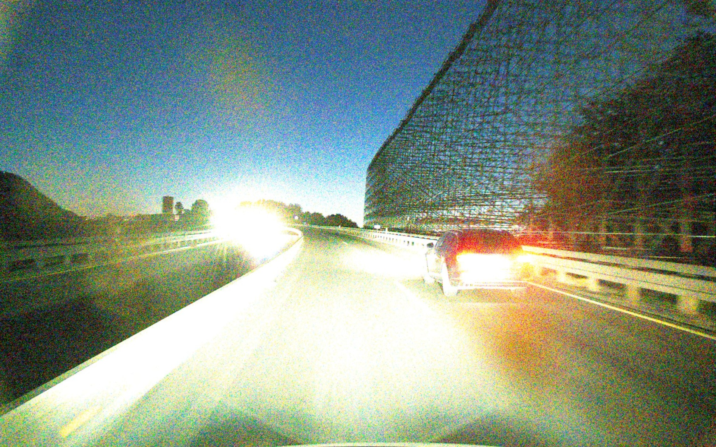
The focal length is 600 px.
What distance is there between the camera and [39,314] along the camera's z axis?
9.88 metres

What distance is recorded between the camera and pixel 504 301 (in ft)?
40.1

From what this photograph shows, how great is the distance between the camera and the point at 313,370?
6272 millimetres

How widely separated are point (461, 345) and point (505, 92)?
98.2 feet

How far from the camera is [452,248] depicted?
44.3 ft

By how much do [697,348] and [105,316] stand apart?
866 cm

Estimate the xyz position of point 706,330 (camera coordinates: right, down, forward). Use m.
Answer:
(5.13, 1.58, 9.01)

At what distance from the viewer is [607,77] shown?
2509 centimetres

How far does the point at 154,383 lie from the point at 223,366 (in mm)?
1045

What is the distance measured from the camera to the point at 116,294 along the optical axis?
12.8 m

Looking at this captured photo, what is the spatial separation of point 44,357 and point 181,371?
1.84 m

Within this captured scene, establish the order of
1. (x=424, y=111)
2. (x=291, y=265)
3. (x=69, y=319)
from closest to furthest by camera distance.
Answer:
(x=69, y=319), (x=291, y=265), (x=424, y=111)

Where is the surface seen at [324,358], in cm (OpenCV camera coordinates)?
(-44, 151, 687)

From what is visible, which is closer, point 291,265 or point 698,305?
point 698,305

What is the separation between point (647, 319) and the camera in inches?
393

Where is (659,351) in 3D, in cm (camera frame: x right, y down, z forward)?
(366, 156, 747)

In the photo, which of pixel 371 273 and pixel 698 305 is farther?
pixel 371 273

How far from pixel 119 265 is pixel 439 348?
17.4 m

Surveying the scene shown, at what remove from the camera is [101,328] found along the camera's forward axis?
8.75m

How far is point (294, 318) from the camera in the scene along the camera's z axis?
9.81 meters

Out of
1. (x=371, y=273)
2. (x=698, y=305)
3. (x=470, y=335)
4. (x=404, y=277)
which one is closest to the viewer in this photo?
(x=470, y=335)

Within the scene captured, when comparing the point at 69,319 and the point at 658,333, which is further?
the point at 69,319

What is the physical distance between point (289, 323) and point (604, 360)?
4.57 meters
